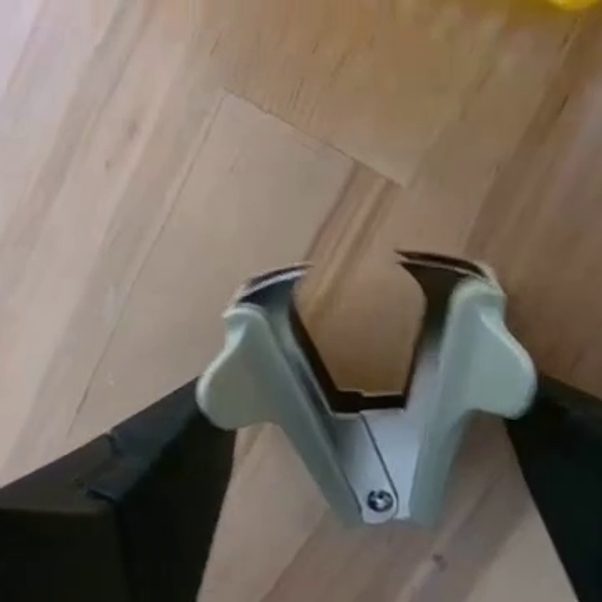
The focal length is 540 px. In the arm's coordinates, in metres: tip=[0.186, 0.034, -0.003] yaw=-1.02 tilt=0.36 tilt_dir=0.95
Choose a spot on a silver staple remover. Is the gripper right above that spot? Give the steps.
Silver staple remover: at (375, 442)
Going straight down, the gripper lands at: (375, 400)
Error right in the image ≈ 0.001 m
Error up in the image ≈ -0.006 m
Image right, in the arm's axes = (cos(yaw), sin(yaw)) = (cos(-1.02), sin(-1.02)) = (0.523, -0.852)
Image up, in the arm's axes = (-sin(yaw), cos(yaw)) = (0.852, 0.523)
Move = error right × image right + error up × image up = 0.001 × (0.523, -0.852) + (-0.006) × (0.852, 0.523) = (-0.005, -0.004) m
Goal = tip + move = (0.186, 0.034) + (-0.005, -0.004) = (0.181, 0.030) m
Distance to move = √((-0.005)² + (-0.004)²) = 0.006 m
Lined up (within 0.02 m)? 0.006 < 0.02, so yes
